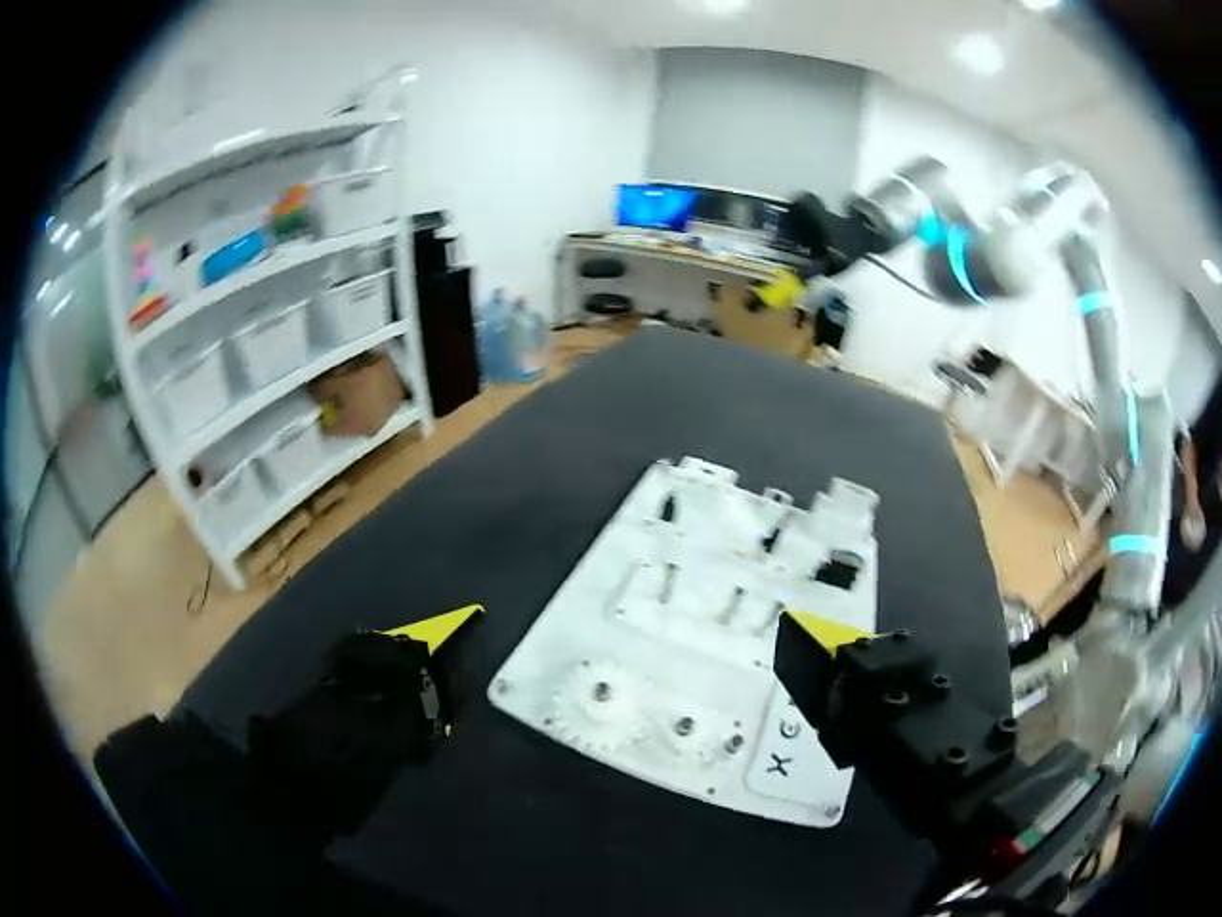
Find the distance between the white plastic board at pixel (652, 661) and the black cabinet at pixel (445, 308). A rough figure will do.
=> Around 173 centimetres.
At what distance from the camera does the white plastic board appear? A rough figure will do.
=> Around 25 centimetres.
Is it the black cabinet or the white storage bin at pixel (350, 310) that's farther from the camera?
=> The black cabinet.
